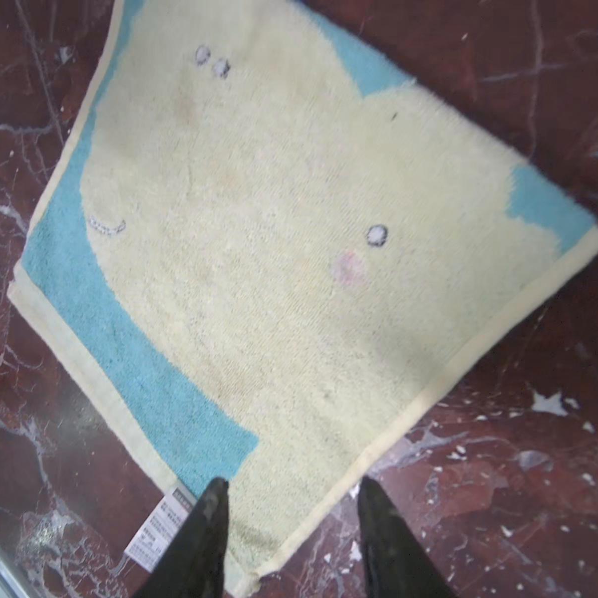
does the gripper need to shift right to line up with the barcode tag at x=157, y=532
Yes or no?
no
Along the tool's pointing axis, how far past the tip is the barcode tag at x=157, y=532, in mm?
68 mm
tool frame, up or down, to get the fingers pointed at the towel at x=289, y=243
up
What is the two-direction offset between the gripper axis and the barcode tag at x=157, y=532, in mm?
left 81 mm, down 131 mm
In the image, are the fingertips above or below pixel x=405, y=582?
above
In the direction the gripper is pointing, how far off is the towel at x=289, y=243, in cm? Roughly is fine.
10 cm
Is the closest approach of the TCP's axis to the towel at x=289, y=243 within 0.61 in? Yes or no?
no
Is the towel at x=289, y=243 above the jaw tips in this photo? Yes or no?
yes
